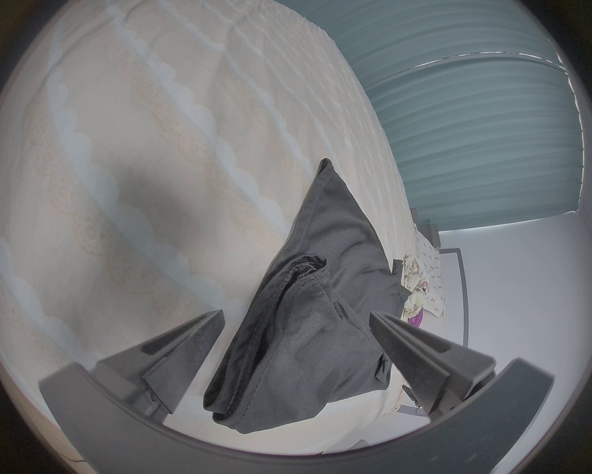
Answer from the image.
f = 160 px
> Tell me whether the spot at (187, 281) is closer to the camera than the spot at (269, 212).
Yes.
> What's the additional depth of the spot at (369, 153) compared with the spot at (345, 219)?
Estimated 177 mm.
> Say the depth of the spot at (219, 267).
Somewhere near 95 mm.
> Taking 200 mm as the threshold, is the spot at (380, 284) beyond it from the camera?
Yes.
> More than 65 mm between the camera and the spot at (307, 344)?
Yes.
> Estimate how far the spot at (345, 219) lies from the spot at (219, 267) in the physical scene.
My estimate is 166 mm.
